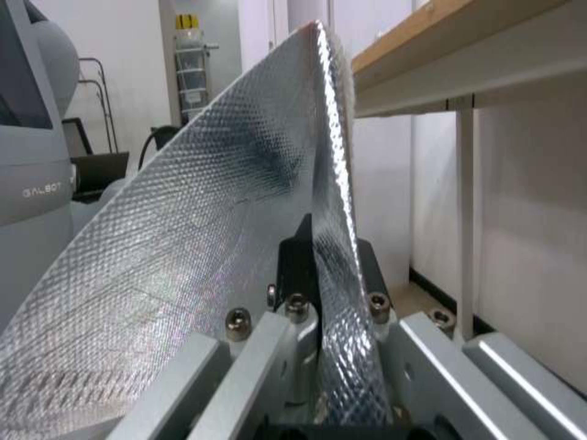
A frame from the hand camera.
Q: Of the spot at pixel <463, 166> and the spot at pixel <257, 195>, which sits deeper in the scene?
A: The spot at pixel <463, 166> lies farther out.
Q: What distance is the spot at pixel <448, 267> from the camera at?
A: Maybe 1288 mm.
Q: How far into the scene is the spot at pixel <447, 288>, counting from the camera?
A: I'd estimate 1305 mm.
Q: From where the camera sits, does the spot at pixel <206, 272> lie nearer than the spot at pixel <483, 261>? True or false?
A: True
Q: Let me know the depth of the spot at pixel <420, 166>.
A: 1422 mm.
Q: how far away is the spot at pixel <420, 166> from the spot at pixel <257, 195>
A: That's roughly 1406 mm.
